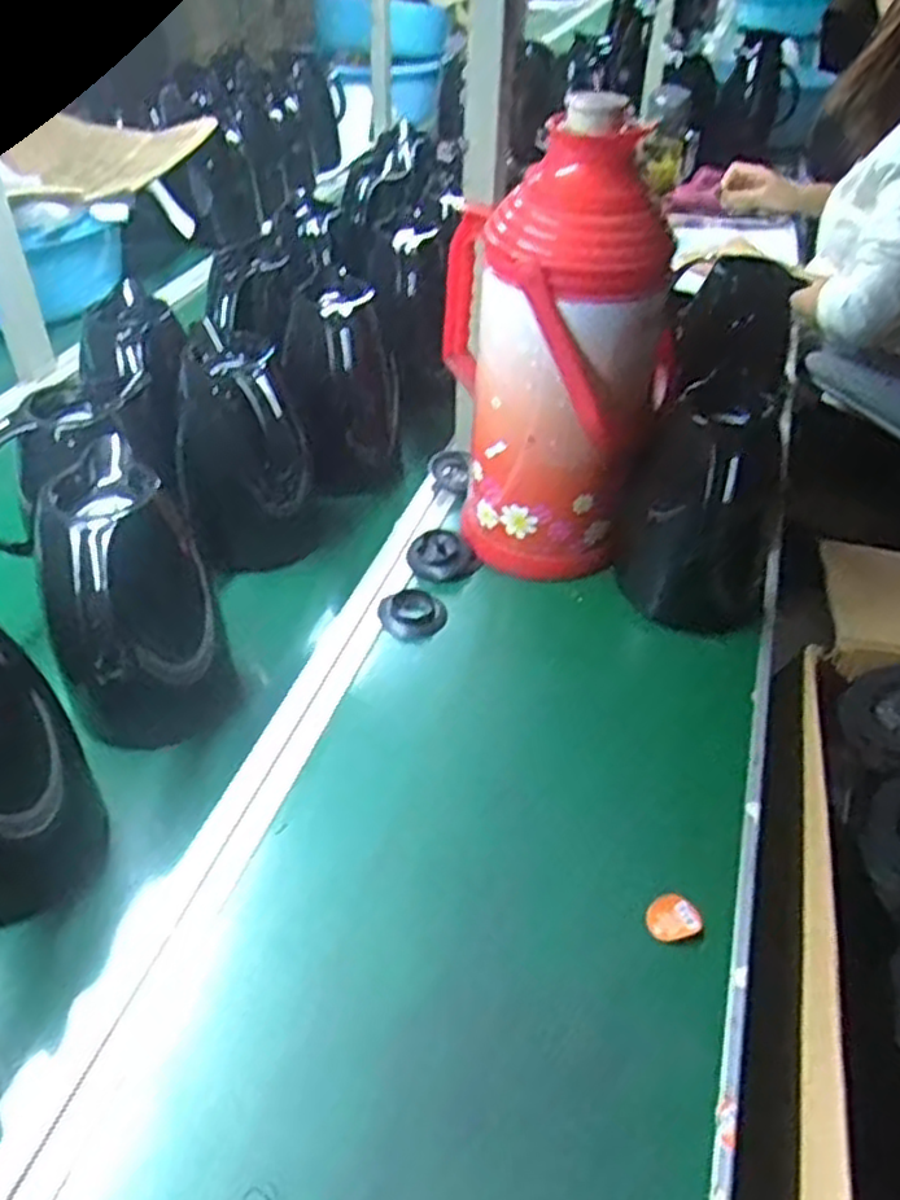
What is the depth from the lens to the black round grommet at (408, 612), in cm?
80.3
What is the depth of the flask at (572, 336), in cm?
77.2
